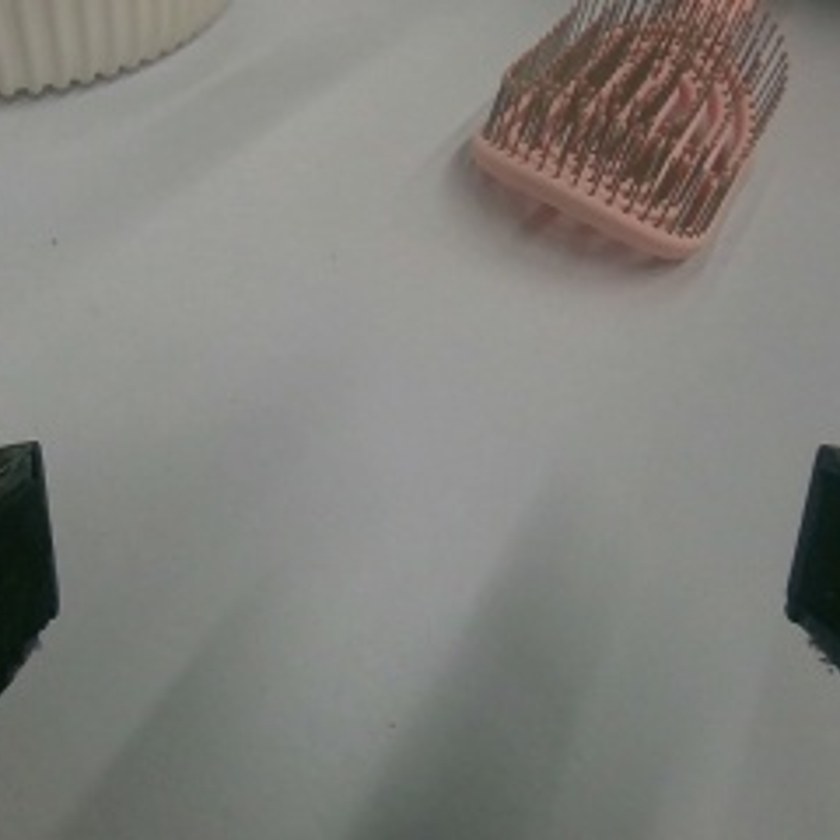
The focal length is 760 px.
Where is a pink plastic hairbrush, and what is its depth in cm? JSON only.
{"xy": [638, 96], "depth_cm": 23.2}
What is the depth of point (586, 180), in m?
0.207
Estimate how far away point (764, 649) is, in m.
0.145
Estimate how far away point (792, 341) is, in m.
0.200
